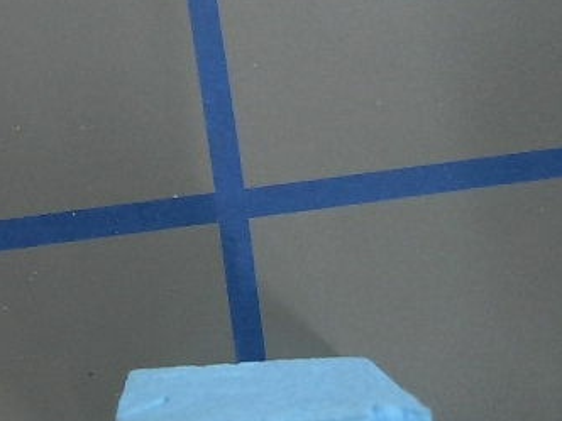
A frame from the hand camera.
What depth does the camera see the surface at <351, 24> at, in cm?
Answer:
26.6cm
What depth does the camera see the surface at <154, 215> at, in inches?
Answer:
10.2in
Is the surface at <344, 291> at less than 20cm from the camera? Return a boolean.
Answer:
False
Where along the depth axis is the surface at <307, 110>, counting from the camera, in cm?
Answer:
26.5cm
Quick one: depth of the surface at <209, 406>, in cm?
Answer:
17.2cm
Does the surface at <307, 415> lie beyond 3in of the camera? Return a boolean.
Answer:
True
